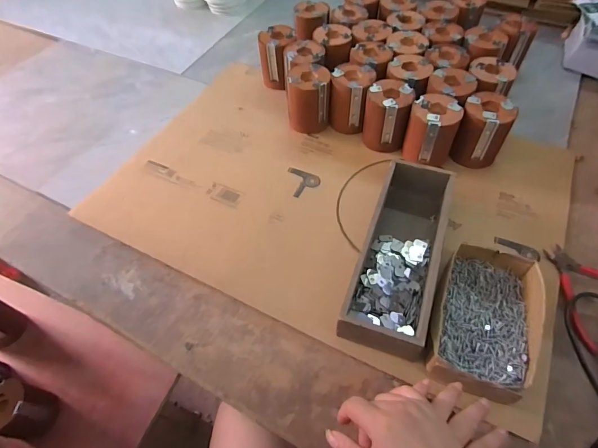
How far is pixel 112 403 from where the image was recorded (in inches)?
26.84

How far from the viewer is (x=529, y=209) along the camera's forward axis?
59.2 cm

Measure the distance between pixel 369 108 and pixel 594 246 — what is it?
1.330 feet

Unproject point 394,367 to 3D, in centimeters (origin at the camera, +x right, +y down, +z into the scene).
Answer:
(12.0, 18.1, 46.3)

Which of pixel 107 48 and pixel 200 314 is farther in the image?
pixel 107 48

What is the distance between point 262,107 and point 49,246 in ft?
1.51

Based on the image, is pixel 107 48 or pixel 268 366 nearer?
pixel 268 366

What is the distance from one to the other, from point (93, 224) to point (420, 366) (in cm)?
53.6

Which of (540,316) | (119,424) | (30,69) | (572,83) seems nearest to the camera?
(540,316)

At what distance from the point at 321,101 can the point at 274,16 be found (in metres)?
0.46

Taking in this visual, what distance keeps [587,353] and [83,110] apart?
97.4 cm

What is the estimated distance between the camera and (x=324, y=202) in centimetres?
61.2

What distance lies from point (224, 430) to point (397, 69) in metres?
0.66

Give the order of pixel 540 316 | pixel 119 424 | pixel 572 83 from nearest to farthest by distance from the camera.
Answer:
1. pixel 540 316
2. pixel 119 424
3. pixel 572 83

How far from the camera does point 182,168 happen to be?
67.0cm

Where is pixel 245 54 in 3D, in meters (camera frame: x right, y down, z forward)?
(-0.127, -0.402, 0.873)

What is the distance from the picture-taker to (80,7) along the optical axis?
1051mm

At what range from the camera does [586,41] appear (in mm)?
740

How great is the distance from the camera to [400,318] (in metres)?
0.47

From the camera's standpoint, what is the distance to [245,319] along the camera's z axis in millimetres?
515

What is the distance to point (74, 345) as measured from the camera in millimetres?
725

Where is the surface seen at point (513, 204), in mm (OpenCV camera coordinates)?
(350, -33, 600)
